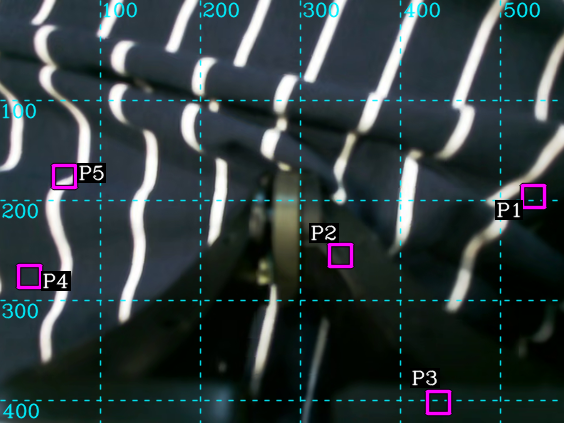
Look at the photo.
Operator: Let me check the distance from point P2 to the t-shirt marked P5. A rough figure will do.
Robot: 4 inches
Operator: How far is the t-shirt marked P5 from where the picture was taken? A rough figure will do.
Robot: 5 inches
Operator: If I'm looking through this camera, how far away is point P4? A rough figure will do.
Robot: 5 inches
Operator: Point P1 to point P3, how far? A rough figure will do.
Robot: 4 inches
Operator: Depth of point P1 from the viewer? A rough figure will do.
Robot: 4 inches
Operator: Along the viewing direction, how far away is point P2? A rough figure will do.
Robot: 3 inches
